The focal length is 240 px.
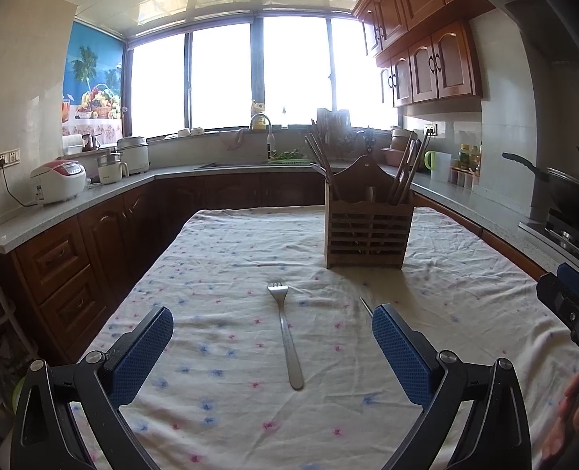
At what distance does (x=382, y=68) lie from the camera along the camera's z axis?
1.555 metres

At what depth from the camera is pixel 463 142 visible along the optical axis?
1144 millimetres

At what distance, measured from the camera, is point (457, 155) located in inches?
48.13

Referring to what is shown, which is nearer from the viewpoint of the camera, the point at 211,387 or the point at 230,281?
the point at 211,387

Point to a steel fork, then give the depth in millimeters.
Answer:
[285,332], 262 millimeters

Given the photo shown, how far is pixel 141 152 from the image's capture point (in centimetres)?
151.9

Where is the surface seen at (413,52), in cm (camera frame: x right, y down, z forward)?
(81.7, -115.2, 105.6)

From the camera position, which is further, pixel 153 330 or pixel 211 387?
pixel 211 387

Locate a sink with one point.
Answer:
(229, 165)

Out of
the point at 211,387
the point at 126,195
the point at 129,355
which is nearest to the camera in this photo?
the point at 129,355

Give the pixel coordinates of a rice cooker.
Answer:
(58, 181)

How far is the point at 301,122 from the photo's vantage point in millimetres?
1921

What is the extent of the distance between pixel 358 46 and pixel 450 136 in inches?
48.63

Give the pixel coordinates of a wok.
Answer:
(564, 192)

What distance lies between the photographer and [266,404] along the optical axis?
0.174m

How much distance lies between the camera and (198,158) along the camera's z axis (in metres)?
1.846

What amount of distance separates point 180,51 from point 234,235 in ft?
7.350

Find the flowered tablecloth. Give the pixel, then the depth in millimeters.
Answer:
[224,254], 442 millimeters

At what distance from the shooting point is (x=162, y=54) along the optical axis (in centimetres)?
160.6

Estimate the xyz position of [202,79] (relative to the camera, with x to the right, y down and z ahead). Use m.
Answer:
(-0.771, -1.435, 1.778)

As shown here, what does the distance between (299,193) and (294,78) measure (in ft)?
3.904

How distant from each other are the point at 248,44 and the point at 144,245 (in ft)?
6.299

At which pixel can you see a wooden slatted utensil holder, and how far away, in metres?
(368, 233), 0.378 metres
